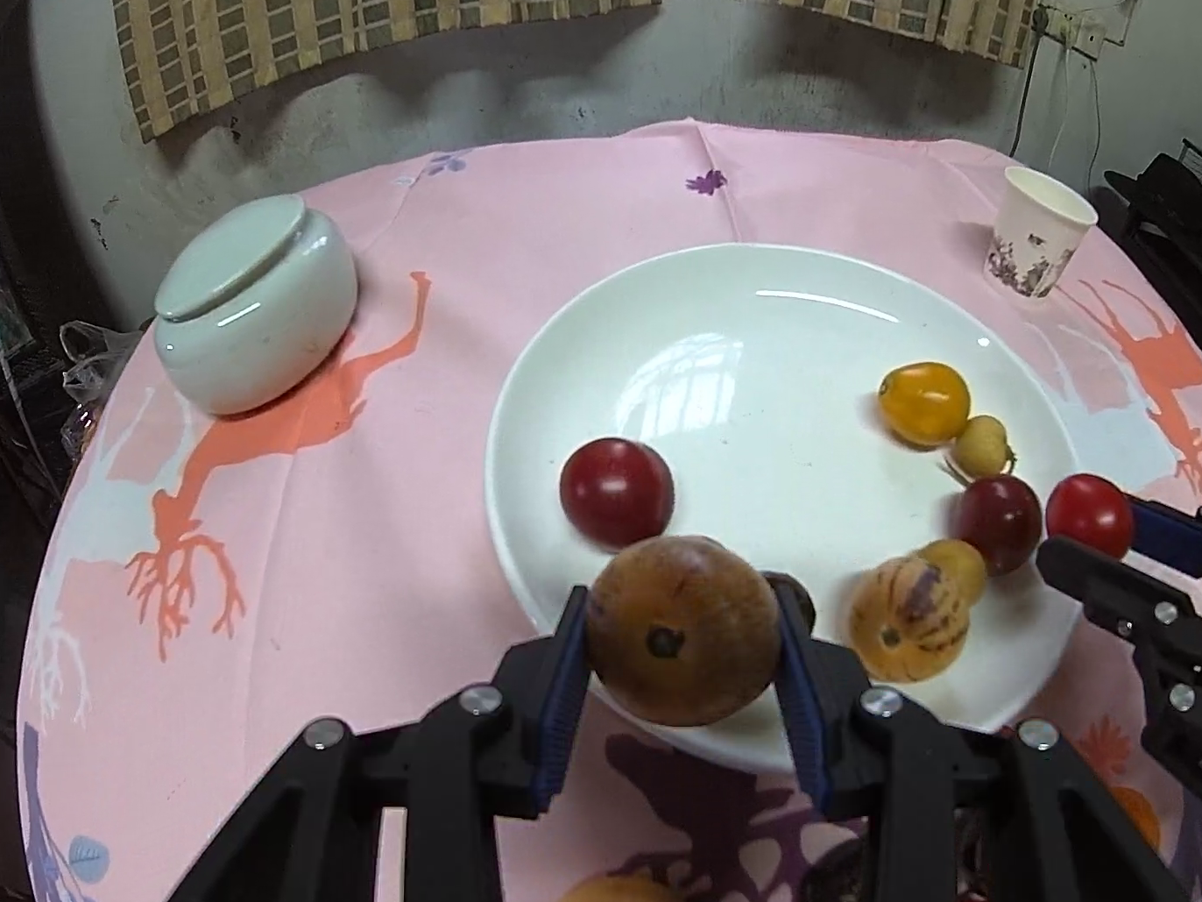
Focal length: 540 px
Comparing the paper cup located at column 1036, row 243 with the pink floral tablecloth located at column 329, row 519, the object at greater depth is the paper cup.
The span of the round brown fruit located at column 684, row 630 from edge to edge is 1.4 inches.
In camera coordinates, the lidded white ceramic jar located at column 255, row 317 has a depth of 8.0 inches.
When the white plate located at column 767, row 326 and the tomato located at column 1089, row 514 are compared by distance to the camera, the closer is the tomato.
